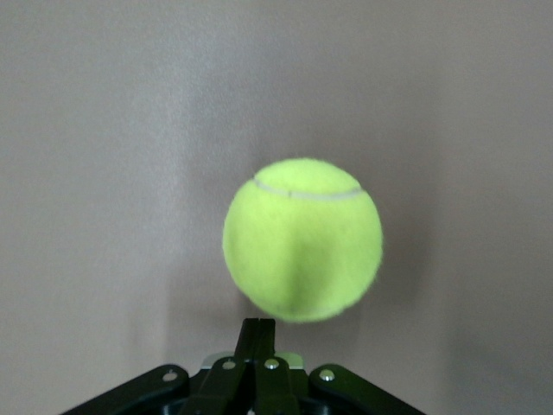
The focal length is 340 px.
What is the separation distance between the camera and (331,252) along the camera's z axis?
134mm

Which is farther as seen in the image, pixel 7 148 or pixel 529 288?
pixel 529 288

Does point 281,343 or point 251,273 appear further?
point 281,343

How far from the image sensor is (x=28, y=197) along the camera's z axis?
0.17m

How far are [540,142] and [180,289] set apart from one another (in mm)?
211

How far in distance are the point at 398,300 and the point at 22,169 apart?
0.680 ft

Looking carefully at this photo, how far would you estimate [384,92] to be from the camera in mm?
176

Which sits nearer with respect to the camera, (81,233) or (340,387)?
(340,387)

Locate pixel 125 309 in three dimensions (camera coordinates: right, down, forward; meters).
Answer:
(-0.080, 0.051, 0.174)

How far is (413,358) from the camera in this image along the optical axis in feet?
0.61

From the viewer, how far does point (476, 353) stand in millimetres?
188

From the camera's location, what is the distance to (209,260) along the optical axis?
0.575 feet

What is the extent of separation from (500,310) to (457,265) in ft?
0.12

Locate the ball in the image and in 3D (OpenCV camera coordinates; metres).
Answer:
[302,239], at (0.009, 0.011, 0.132)

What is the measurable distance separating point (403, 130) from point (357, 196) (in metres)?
0.06

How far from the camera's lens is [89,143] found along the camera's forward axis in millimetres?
167

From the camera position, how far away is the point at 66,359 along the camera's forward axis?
6.83 inches

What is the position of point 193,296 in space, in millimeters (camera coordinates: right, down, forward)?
(-45, 45, 176)
